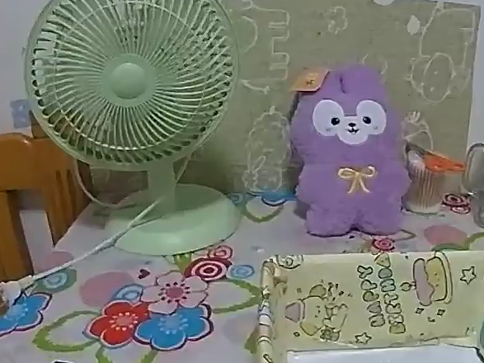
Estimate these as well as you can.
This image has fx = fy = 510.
> A speaker who always confuses left and right asks for 'the right one' of the green desk fan and the purple plush in this picture. Which do they actually want, the green desk fan or the purple plush? Answer in JSON.
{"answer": "the green desk fan"}
> After turning the image a quarter turn clockwise, would the purple plush sit above or below the green desk fan? Answer in JSON.
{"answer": "below"}
